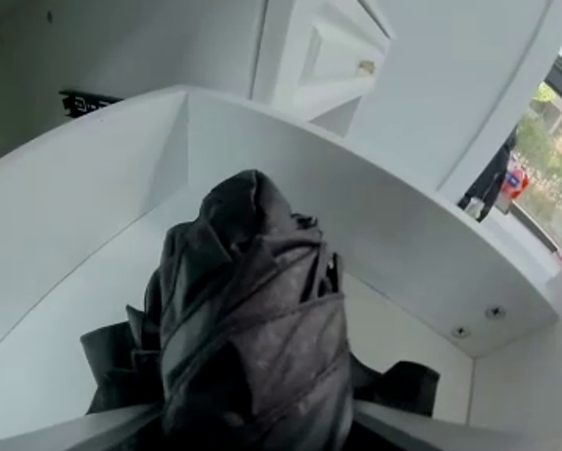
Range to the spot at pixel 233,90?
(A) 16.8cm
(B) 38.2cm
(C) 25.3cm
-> A
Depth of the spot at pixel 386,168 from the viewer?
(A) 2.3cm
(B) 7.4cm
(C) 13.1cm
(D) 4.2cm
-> C
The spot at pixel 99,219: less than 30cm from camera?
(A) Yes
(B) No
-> A
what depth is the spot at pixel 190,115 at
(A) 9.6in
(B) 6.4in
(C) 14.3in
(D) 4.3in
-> B
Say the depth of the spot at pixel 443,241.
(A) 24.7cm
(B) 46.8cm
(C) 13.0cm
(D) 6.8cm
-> C
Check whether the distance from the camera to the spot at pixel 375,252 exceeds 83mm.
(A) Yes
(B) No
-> A
